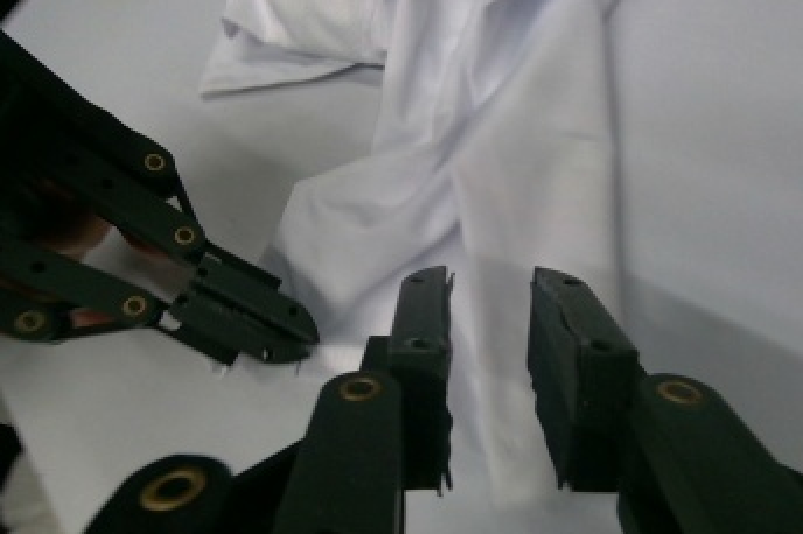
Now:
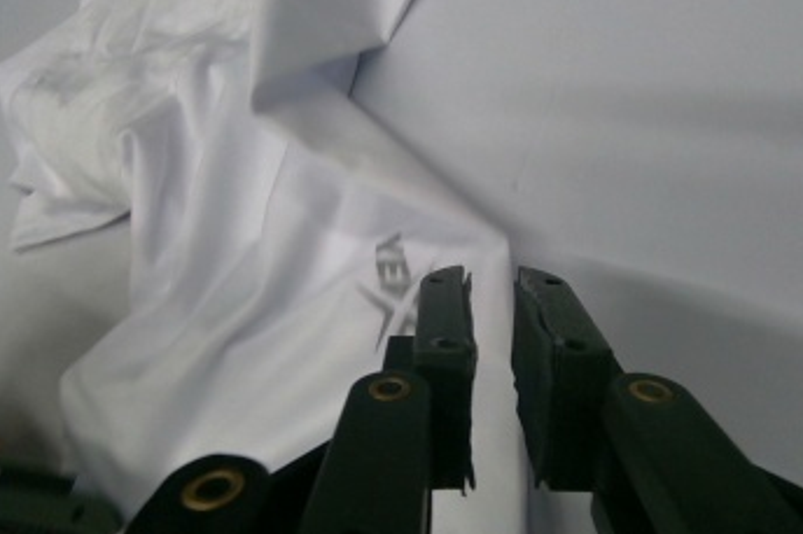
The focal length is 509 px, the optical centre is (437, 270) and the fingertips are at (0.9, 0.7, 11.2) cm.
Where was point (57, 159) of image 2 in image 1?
out of view
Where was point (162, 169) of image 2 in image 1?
[420, 20]
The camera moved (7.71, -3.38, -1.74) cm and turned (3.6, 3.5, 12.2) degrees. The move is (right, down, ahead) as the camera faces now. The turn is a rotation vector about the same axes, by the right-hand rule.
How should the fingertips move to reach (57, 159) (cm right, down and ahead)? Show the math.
Same point in image 1: out of view, so can't triangulate
Depth by eye: about 23.4 cm
Right of the camera: about -17.7 cm
Down from the camera: about -5.1 cm
Offset = (right, down, depth) - fingertips = (-17.7, -5.1, 23.4) - (0.9, 0.7, 11.2) = (-18.6, -5.8, 12.2) cm
Between the fingers? no
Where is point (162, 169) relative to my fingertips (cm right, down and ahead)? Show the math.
Same point in image 1: (420, 20)
Lens distortion: small
With the camera's turn undone = (420, 20) rotated by (-3.6, -3.5, -12.2) degrees = (342, 69)
Disparity in x = 342 - 162 = 180 px
Pixels from centre = 342 - 437 = -95 px
Depth = (focal length * move right - pixels from centre * move ahead) / disparity = (509 * 7.71 - (-95) * (-1.74)) / 180 = (3924.39 - 165.3) / 180 = 3759.09 / 180 = 20.9 cm
Right of the camera = (x - centre x) * depth / focal length = (162 - 437) * 20.9 / 509 = -11.3 cm
Down from the camera = (y - centre y) * depth / focal length = (169 - 270) * 20.9 / 509 = -4.1 cm
Offset = (right, down, depth) - fingertips = (-11.3, -4.1, 20.9) - (0.9, 0.7, 11.2) = (-12.2, -4.8, 9.7) cm
Between the fingers? no
